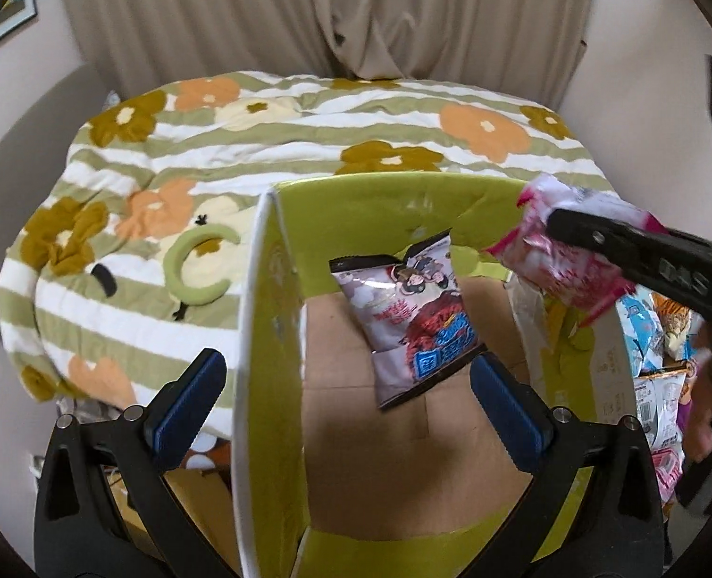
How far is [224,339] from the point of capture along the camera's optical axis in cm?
47.6

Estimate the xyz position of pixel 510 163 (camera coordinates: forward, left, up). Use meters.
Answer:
(0.692, -0.450, 0.353)

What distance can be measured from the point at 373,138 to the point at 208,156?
18.07 inches

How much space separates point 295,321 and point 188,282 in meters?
0.40

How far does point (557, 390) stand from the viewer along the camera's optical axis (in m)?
0.21

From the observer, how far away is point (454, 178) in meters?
0.21

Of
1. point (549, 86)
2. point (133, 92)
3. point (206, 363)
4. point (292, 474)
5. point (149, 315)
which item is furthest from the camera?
point (549, 86)

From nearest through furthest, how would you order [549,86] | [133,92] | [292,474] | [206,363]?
[206,363]
[292,474]
[133,92]
[549,86]

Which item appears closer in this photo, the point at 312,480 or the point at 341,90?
the point at 312,480

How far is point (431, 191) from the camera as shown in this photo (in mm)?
218

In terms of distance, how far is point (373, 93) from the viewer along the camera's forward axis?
78.3 cm

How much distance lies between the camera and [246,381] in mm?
130

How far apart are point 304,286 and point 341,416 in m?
0.13

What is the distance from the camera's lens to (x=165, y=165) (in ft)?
2.13

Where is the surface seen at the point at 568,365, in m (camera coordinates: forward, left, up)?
(0.204, -0.193, -0.072)

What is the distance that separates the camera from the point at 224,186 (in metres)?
0.63

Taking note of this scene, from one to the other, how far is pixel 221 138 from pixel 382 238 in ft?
2.29

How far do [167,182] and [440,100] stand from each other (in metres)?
0.87

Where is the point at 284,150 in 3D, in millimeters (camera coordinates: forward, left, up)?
(677, 185, 359)

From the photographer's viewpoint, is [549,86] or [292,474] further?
[549,86]

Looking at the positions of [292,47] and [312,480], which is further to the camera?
[292,47]

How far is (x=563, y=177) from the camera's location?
68.0cm

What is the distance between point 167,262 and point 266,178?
31.1cm
